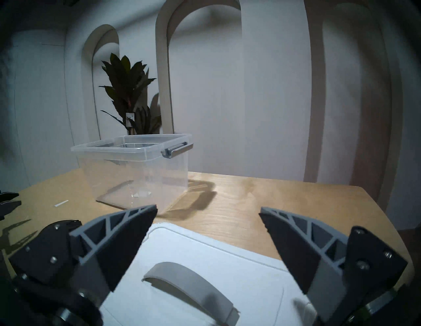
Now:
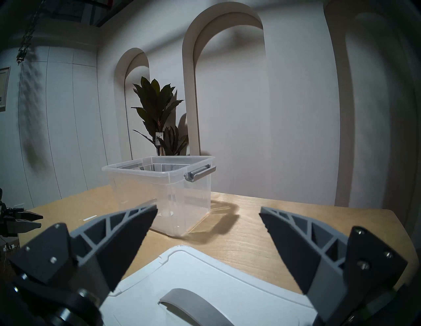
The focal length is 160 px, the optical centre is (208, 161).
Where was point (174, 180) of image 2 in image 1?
[151, 157]
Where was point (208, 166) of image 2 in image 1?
[185, 143]
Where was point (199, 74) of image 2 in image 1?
[173, 52]
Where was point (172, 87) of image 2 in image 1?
[143, 65]
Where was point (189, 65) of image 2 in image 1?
[162, 42]
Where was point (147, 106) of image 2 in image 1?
[116, 85]
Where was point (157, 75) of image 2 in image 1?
[128, 52]
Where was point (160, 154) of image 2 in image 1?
[132, 135]
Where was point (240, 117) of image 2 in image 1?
[215, 98]
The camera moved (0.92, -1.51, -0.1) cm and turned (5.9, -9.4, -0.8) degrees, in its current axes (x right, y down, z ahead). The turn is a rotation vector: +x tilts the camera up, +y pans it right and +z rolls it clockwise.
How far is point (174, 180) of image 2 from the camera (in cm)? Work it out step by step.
Same point in image 1: (151, 157)
Lens distortion: small
With the camera's turn undone = (151, 157) rotated by (-5.9, 9.4, 0.8) degrees = (179, 173)
Disparity in y = 173 − 180 = -7 px, too small to triangulate
Estimated depth ≈ 31.9 cm
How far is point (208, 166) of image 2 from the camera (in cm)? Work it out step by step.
Same point in image 1: (185, 143)
Lens distortion: small
With the camera's turn undone = (185, 143) rotated by (-5.9, 9.4, 0.8) degrees = (212, 160)
Disparity in y = 160 − 166 = -6 px, too small to triangulate
Estimated depth ≈ 40.7 cm
